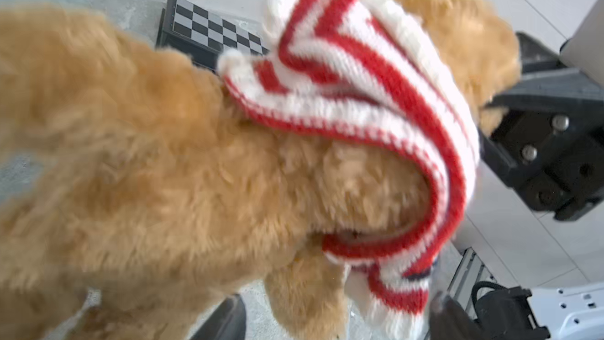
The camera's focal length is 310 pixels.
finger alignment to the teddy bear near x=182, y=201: Left by 0.048m / up by 0.026m
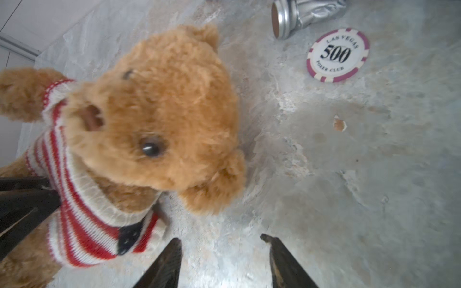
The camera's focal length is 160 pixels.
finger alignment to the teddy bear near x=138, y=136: Left by 0.051m / up by 0.052m
